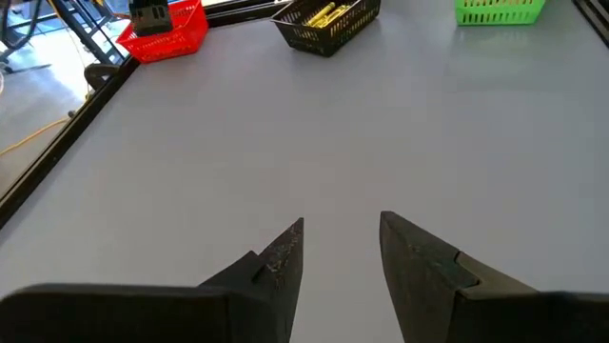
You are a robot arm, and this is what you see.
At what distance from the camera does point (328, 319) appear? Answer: Roughly 23.6 cm from the viewpoint.
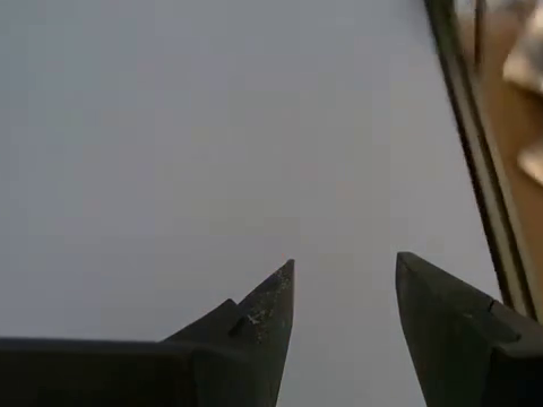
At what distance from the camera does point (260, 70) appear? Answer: Roughly 21.1 cm from the viewpoint.
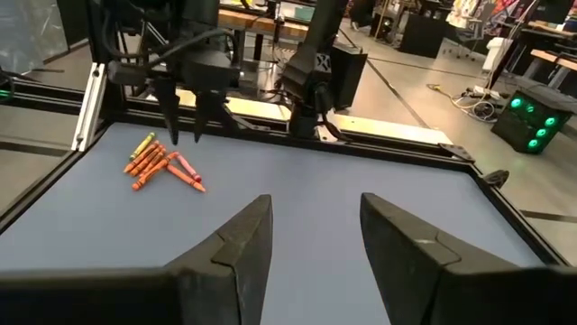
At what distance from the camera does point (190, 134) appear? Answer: Roughly 55.3 cm from the viewpoint.
